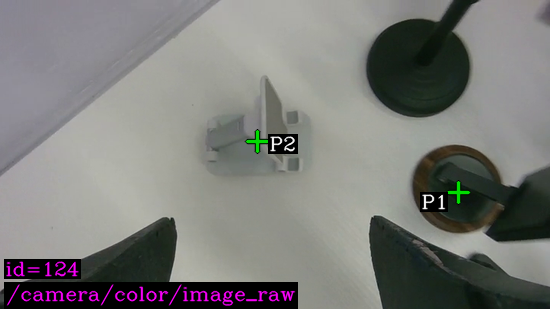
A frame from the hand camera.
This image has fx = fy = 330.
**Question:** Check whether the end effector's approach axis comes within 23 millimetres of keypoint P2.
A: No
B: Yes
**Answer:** A

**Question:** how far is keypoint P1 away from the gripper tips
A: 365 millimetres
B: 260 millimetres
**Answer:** B

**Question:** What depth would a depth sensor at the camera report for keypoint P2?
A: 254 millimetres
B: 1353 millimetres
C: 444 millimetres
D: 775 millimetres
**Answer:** A

